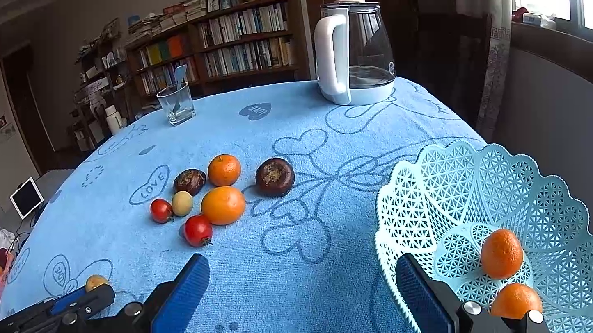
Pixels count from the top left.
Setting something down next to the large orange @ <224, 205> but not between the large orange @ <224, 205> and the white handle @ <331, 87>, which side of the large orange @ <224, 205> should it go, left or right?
left

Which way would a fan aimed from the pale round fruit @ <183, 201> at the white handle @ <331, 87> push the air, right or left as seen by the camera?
right

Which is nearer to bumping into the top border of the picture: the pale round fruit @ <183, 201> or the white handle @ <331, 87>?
the white handle

